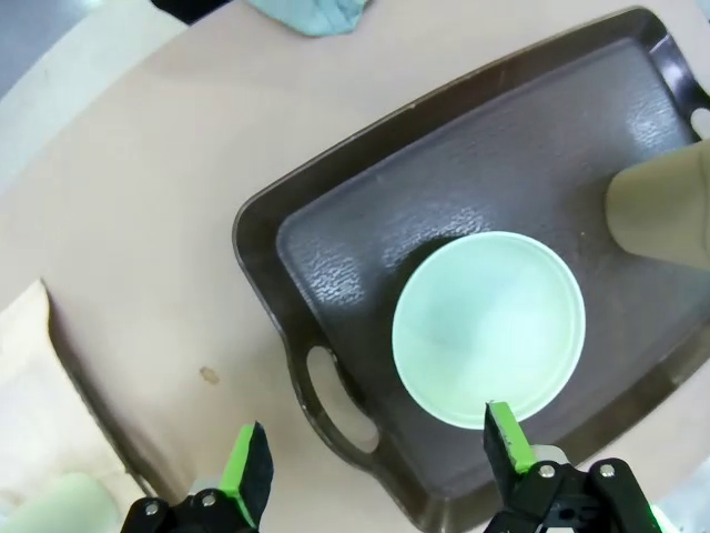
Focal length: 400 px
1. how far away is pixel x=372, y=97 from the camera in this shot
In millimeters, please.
Roughly 255 millimeters
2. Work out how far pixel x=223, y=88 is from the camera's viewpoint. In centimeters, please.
Roughly 25 centimeters
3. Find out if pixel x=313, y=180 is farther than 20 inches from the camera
No
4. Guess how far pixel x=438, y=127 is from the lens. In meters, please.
Roughly 0.26 meters
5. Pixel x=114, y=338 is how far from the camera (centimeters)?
Roughly 26 centimeters
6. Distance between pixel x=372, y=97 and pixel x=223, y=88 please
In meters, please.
Roughly 0.10 meters
